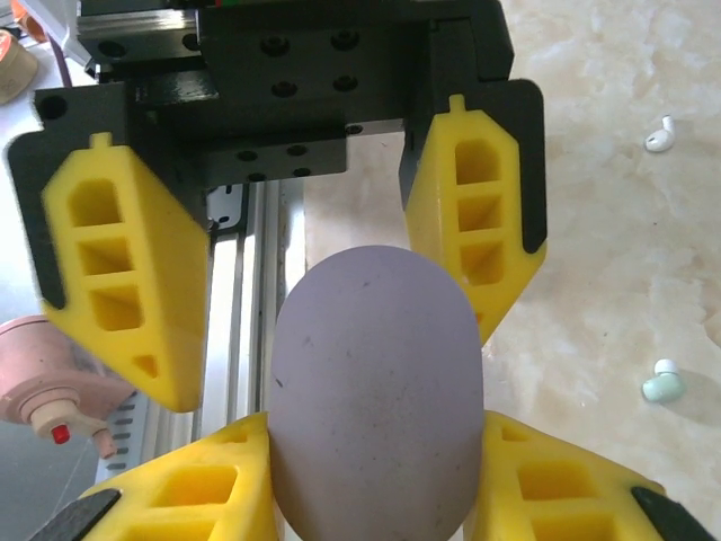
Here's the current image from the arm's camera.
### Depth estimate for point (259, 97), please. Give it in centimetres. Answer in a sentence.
The z-distance from the camera to point (259, 97) is 11.7 cm.

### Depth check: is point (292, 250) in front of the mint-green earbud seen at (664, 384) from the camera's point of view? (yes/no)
no

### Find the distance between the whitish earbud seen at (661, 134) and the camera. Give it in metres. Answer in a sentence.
The estimated depth of the whitish earbud seen at (661, 134) from the camera is 0.318 m.

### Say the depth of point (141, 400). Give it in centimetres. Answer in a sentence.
Point (141, 400) lies at roughly 34.9 cm from the camera.

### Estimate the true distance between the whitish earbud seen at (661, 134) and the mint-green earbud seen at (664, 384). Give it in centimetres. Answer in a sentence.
The vector from the whitish earbud seen at (661, 134) to the mint-green earbud seen at (664, 384) has a length of 18.3 cm.

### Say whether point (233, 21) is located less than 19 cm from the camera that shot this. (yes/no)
yes

